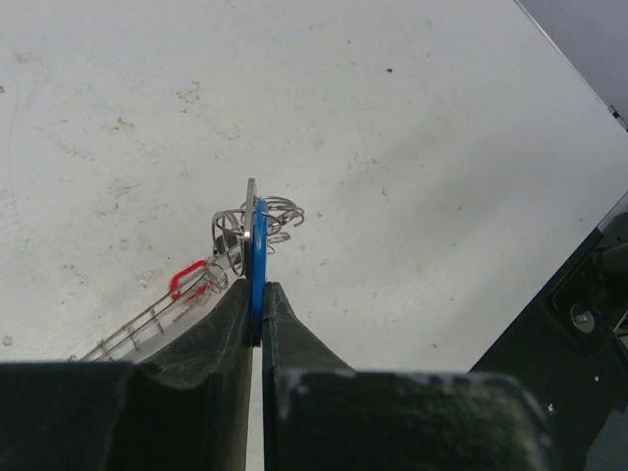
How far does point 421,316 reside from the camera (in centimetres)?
39.5

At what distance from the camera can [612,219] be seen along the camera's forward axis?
21.54 inches

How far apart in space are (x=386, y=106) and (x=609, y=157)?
13.19 inches

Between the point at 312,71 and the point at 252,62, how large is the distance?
0.213 ft

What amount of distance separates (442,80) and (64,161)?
42.0cm

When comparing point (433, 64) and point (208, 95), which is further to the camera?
point (433, 64)

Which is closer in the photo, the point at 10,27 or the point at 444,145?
the point at 10,27

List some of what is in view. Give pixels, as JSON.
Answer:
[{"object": "grey keyring", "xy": [250, 211]}]

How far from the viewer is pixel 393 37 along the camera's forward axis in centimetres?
51.3

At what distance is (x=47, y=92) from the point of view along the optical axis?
12.96 inches

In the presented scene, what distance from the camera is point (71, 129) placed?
0.327 meters

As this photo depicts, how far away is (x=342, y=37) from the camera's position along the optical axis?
481 millimetres

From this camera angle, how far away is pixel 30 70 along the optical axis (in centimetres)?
33.0

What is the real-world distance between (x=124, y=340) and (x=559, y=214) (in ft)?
1.589

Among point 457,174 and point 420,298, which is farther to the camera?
point 457,174

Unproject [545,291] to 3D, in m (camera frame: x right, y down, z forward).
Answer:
(0.239, 0.059, 0.463)

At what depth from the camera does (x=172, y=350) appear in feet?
0.273

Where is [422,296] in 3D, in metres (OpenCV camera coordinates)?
(0.099, 0.057, 0.402)
